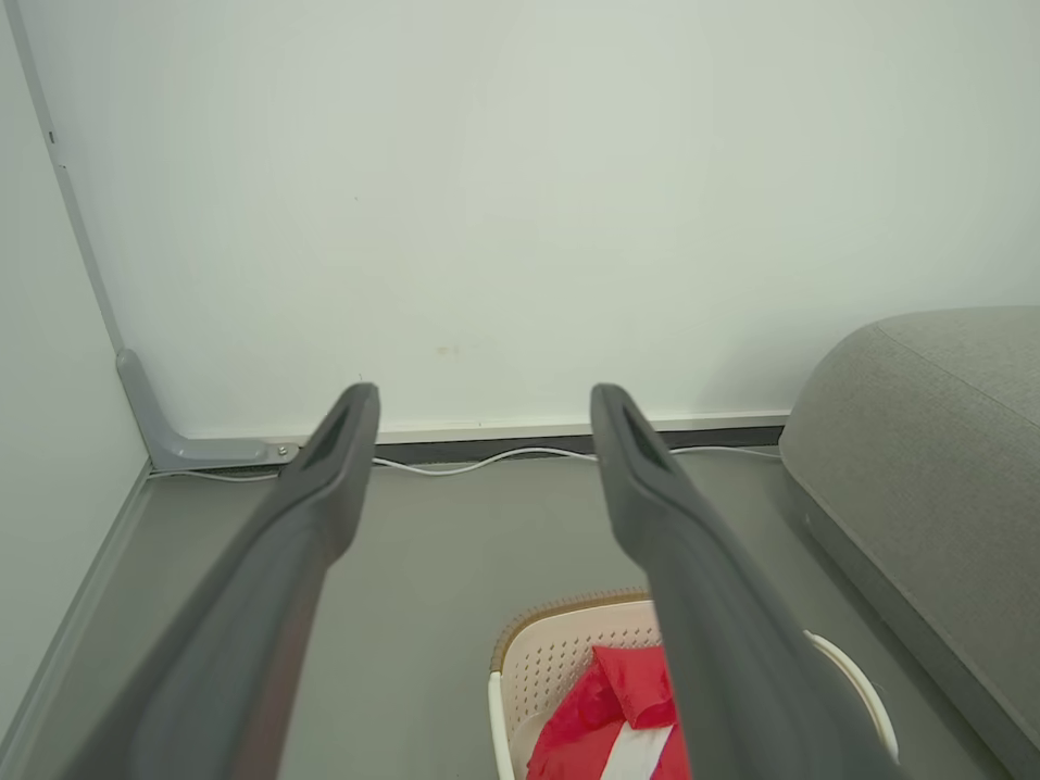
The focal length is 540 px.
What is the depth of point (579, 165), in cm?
57.9
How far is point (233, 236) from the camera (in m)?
0.566
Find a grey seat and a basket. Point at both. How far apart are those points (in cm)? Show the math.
Grey seat: pixel (970, 444), depth ≈ 43.6 cm
Basket: pixel (546, 642), depth ≈ 44.0 cm
Gap across the image ≈ 39.7 cm
Depth gap = 44.0 - 43.6 = 0.4 cm
Straight-line distance = √(gap across the image² + depth gap²) = √(39.7² + 0.4²) = 39.7 cm
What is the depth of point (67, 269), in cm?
50.4
